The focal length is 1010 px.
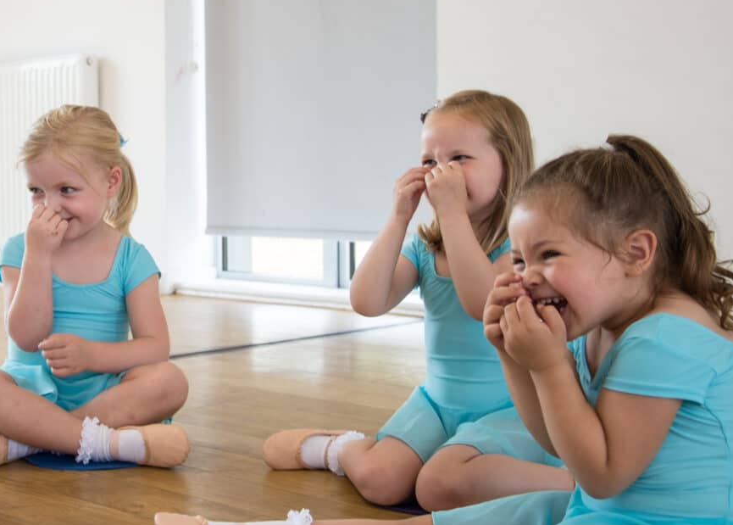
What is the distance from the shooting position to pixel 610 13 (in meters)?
2.92

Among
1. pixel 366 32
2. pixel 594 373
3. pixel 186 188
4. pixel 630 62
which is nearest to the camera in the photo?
pixel 594 373

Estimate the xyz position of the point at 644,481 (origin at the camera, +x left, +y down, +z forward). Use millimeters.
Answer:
(-253, 199, 917)

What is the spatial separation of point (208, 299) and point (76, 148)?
2511 mm

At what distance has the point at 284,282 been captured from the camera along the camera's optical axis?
14.3 ft

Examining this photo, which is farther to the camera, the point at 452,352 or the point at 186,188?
the point at 186,188

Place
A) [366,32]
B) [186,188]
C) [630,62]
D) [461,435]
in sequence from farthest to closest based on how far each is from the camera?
[186,188] > [366,32] > [630,62] > [461,435]

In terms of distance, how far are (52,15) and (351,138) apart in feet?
5.82

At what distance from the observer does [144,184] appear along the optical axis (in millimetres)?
4345

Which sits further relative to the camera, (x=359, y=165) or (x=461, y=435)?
(x=359, y=165)

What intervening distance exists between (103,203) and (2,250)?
20 cm

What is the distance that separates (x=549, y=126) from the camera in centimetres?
306

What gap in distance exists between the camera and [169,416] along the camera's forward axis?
1.73 m

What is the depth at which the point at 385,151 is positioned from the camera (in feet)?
11.9

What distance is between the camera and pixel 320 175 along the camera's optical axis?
3.86 m

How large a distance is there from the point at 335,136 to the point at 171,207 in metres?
0.91

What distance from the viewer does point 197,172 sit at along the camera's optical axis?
4377 mm

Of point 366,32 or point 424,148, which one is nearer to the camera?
point 424,148

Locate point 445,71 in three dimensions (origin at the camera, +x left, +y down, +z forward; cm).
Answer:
(-26, -63, 330)

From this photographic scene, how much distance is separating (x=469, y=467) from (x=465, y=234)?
0.32 metres

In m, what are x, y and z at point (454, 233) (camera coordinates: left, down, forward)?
(-0.12, -0.04, 1.41)

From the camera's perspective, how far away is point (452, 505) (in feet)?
4.43

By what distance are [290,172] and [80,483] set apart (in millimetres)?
2588
